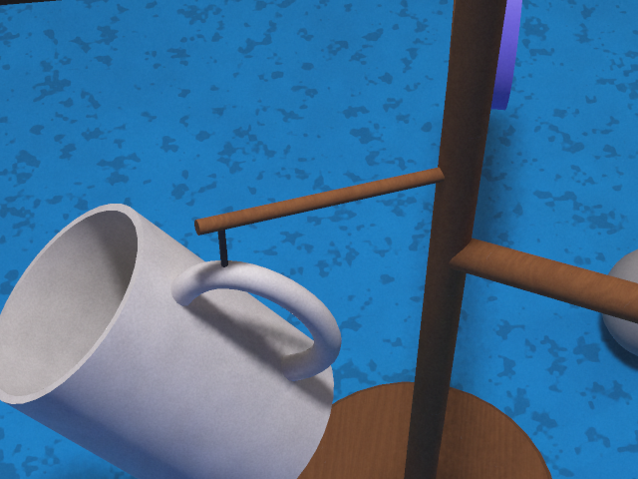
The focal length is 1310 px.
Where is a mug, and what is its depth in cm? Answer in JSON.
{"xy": [166, 354], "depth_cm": 44.9}
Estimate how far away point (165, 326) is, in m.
0.45
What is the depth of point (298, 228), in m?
0.78
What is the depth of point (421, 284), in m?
0.76
